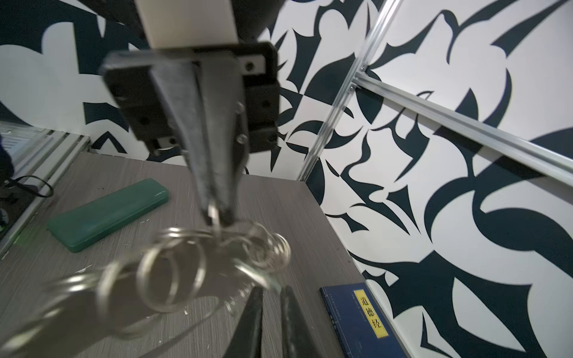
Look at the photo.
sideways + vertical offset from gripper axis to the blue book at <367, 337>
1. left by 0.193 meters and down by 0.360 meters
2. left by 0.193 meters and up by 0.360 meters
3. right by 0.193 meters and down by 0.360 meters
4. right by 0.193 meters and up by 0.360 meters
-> 3
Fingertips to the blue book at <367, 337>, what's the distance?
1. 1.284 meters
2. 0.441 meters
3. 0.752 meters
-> 2
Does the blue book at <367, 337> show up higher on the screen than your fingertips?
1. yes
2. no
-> 2
